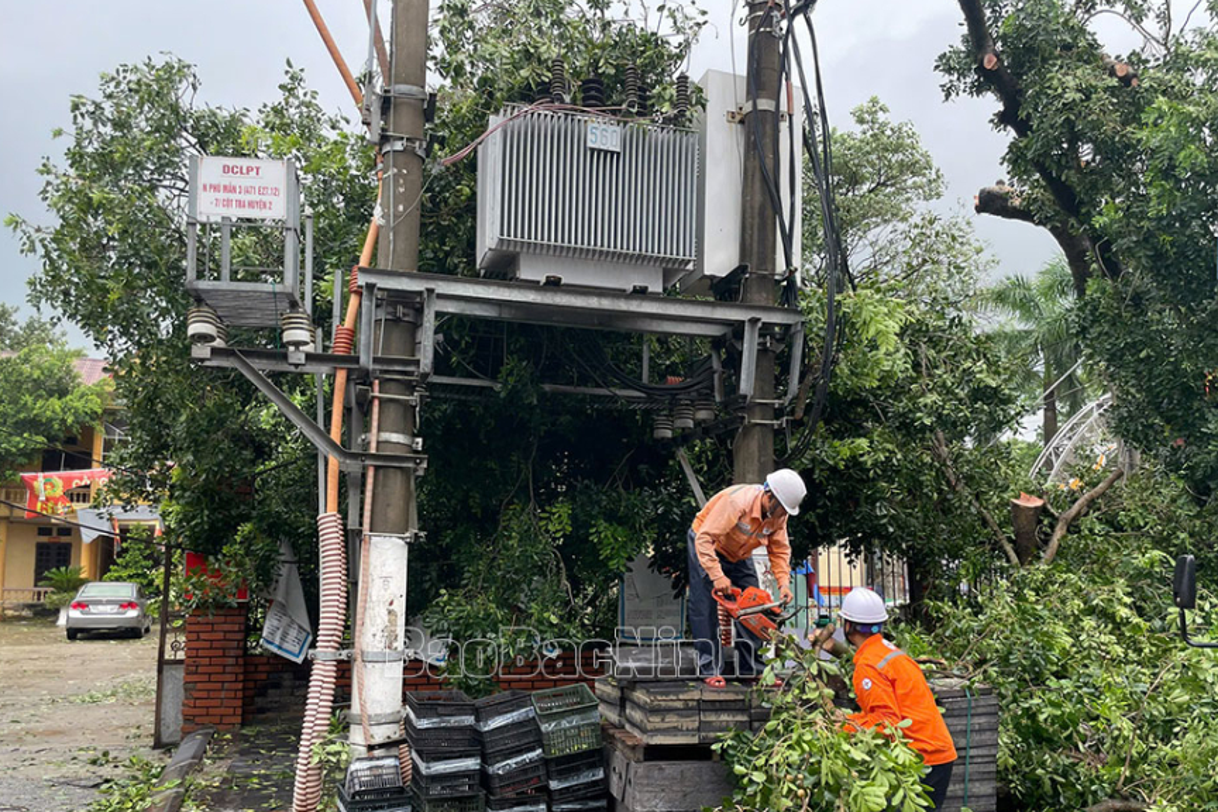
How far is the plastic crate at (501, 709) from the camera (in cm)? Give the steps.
Edge pixels: (475, 717), (532, 701)
Physical size ≈ 35.9 cm
Size in pixels = √((532 − 475)² + (717 − 701)²) = 59 px
Focal length ≈ 1090 px
Depth = focal length × physical size ÷ size in pixels = 1090 × 35.9 ÷ 59 = 663.2 cm
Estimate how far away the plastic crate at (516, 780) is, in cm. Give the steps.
Edge pixels: (486, 781), (546, 775)
Physical size ≈ 36.0 cm
Size in pixels = √((546 − 486)² + (781 − 775)²) = 60 px
Depth = focal length × physical size ÷ size in pixels = 1090 × 36.0 ÷ 60 = 654.0 cm
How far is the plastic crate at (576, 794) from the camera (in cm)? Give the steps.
Edge pixels: (550, 803), (609, 794)
Physical size ≈ 35.4 cm
Size in pixels = √((609 − 550)² + (803 − 794)²) = 60 px
Depth = focal length × physical size ÷ size in pixels = 1090 × 35.4 ÷ 60 = 643.1 cm
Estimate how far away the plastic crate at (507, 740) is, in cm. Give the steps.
Edge pixels: (482, 749), (540, 731)
Physical size ≈ 36.3 cm
Size in pixels = √((540 − 482)² + (749 − 731)²) = 61 px
Depth = focal length × physical size ÷ size in pixels = 1090 × 36.3 ÷ 61 = 648.6 cm
